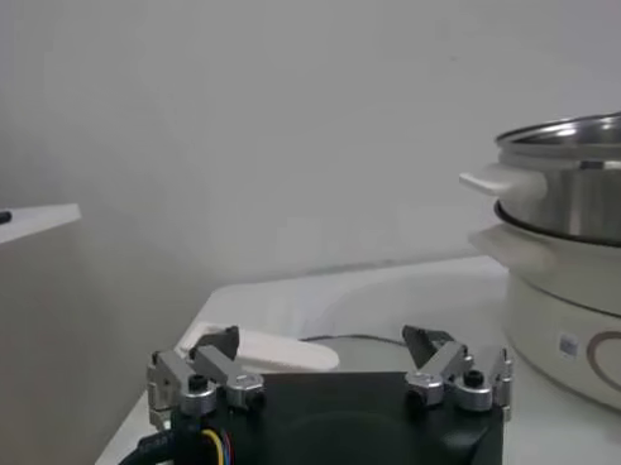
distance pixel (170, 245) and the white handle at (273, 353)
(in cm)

47.4 cm

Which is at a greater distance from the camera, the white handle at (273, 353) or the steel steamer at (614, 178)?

the white handle

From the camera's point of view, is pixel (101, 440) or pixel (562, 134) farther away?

pixel (101, 440)

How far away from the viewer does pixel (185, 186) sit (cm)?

73.7 cm

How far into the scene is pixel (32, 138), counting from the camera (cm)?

73.5 cm

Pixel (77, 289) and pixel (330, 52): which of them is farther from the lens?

pixel (77, 289)

